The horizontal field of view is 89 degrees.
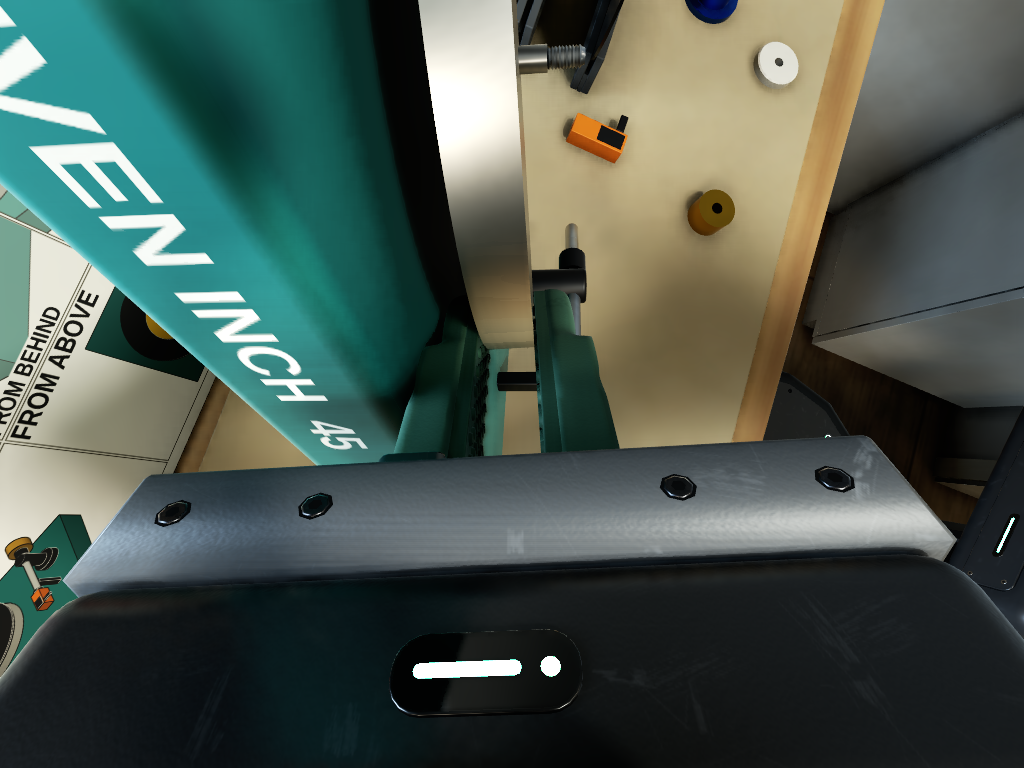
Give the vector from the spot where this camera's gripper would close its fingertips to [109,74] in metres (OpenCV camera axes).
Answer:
(-0.039, -0.011, -0.112)

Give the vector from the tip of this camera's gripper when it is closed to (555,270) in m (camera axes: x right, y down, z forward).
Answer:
(0.026, -0.046, 0.139)

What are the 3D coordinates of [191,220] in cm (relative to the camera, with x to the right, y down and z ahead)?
(-4.1, -2.1, 6.7)

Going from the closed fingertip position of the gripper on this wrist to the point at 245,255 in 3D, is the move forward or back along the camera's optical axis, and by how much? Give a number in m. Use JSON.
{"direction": "back", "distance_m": 0.090}

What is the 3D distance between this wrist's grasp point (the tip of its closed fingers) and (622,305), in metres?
0.26

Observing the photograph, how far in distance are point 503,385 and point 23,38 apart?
0.756 feet

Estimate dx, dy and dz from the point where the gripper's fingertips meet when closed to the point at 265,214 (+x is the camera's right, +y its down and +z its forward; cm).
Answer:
(-3.2, -0.2, -9.5)

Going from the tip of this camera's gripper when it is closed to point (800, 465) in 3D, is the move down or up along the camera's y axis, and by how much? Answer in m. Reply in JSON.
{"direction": "down", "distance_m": 0.031}

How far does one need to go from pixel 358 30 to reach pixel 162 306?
5.9cm

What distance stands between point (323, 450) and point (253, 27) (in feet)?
0.31

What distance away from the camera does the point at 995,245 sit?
933 millimetres

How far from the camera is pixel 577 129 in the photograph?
389 millimetres

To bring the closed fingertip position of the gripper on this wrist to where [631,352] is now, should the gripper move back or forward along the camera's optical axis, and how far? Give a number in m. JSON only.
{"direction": "forward", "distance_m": 0.235}

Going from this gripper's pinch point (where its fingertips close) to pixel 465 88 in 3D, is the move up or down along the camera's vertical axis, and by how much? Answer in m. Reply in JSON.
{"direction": "up", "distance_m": 0.028}

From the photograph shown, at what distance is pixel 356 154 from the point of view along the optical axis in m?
0.09

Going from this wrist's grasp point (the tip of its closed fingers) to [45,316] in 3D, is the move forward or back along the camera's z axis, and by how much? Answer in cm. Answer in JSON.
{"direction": "forward", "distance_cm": 9.4}

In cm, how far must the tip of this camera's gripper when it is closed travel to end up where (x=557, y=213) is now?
26.2

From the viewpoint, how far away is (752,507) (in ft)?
0.22

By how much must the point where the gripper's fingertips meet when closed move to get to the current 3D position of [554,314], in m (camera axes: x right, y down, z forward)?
(0.012, 0.001, -0.021)

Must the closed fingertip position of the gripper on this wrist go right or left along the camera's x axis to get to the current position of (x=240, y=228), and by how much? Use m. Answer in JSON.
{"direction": "left", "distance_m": 0.035}
